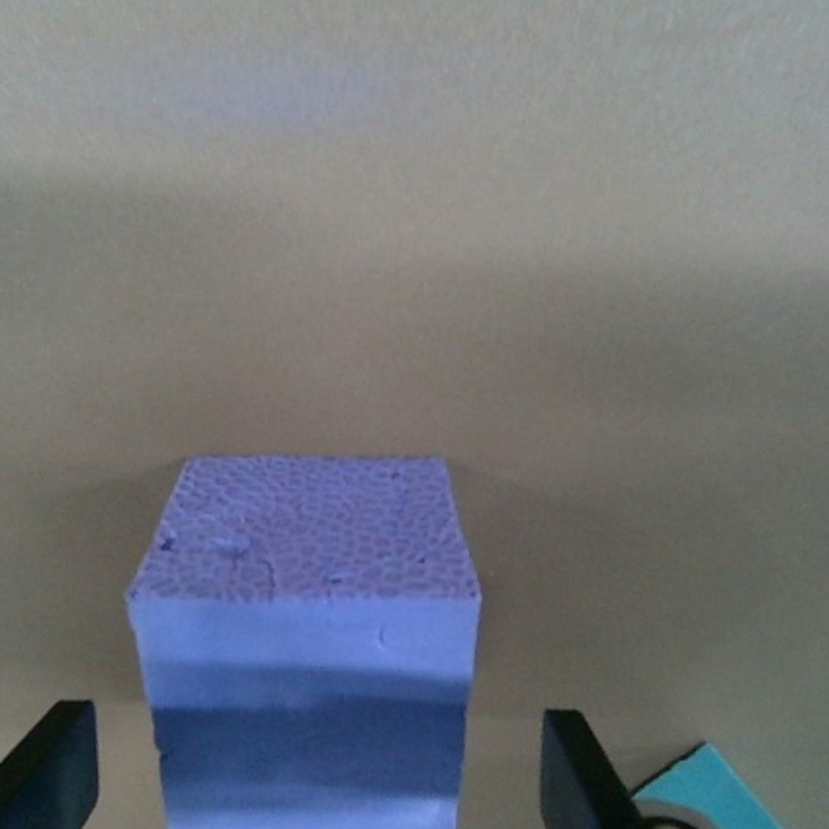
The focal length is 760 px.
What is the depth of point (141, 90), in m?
0.144
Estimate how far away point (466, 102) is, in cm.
14.7
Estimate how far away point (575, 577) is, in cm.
19.6
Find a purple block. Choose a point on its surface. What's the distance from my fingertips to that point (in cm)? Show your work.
Where the fingertips would meet: at (320, 744), depth ~ 16.4 cm
Purple block: at (305, 652), depth ~ 13.1 cm
Ahead = object depth - fingertip depth = 13.1 - 16.4 = -3.3 cm
Right of the fingertips ~ 0.0 cm
Down from the fingertips ~ -2.9 cm
Straight-line distance = sqrt(ahead**2 + right**2 + down**2) = sqrt((-3.3)**2 + 0.0**2 + (-2.9)**2) = 4.4 cm
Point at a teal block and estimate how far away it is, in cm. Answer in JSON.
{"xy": [708, 792], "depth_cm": 22.3}
